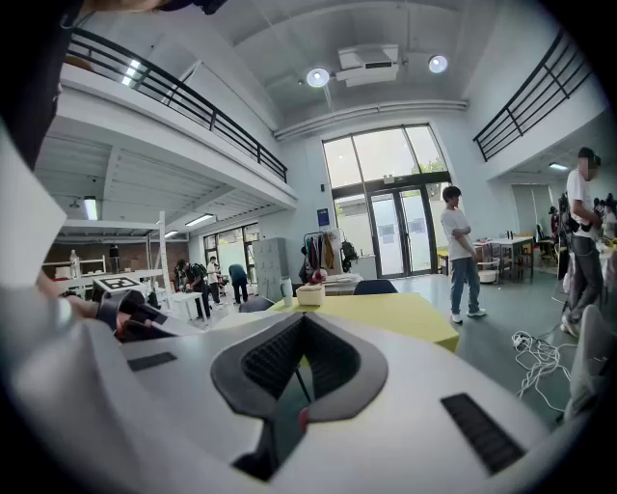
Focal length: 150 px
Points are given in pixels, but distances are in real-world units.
Operator: how far is it the spot at pixel x=347, y=127 to the spot at pixel x=346, y=198
Use a full sentence.
Robot: Measured in 3D, the distance from the spot at pixel x=347, y=127 to the spot at pixel x=346, y=198 is 2.20 m.
Operator: Please determine how far apart the spot at pixel x=338, y=220 and the spot at pixel x=265, y=231 are. Use a full sentence.
Robot: The vector from the spot at pixel x=338, y=220 to the spot at pixel x=265, y=231 has a length of 2.29 m.
Operator: Find any table and give the pixel. (Use "null" if it's out of view.)
Robot: x=386, y=314
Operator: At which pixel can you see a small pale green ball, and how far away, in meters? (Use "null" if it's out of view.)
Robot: null
